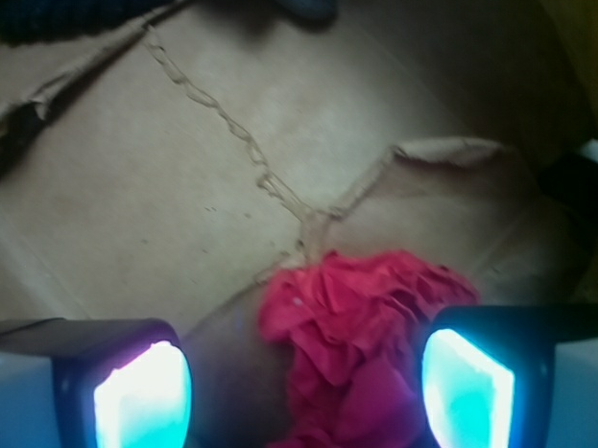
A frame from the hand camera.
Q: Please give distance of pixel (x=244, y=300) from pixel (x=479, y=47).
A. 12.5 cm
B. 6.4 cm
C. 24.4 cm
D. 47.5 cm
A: A. 12.5 cm
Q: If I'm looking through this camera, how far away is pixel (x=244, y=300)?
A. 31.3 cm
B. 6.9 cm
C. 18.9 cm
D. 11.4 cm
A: D. 11.4 cm
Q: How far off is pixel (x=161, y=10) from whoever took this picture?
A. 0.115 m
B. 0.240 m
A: A. 0.115 m
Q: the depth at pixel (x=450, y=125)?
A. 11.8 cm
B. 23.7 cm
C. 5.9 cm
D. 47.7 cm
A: A. 11.8 cm
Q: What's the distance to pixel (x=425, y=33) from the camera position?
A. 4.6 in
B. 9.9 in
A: A. 4.6 in
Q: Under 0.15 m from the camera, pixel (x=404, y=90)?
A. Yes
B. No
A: A. Yes
